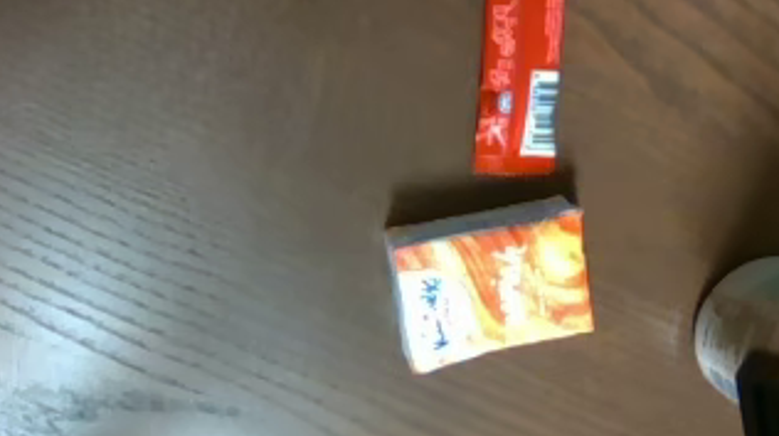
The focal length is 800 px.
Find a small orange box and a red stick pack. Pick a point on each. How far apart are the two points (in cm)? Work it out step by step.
Small orange box: at (489, 269), depth ≈ 29.5 cm
Red stick pack: at (504, 70), depth ≈ 29.8 cm
Difference in the image plane ≈ 7.5 cm
Depth difference = 29.8 - 29.5 = 0.3 cm
Straight-line distance = √(difference in the image plane² + depth difference²) = √(7.5² + 0.3²) = 7.5 cm
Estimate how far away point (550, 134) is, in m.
0.310
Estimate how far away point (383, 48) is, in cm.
29.8
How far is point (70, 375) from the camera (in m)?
0.311
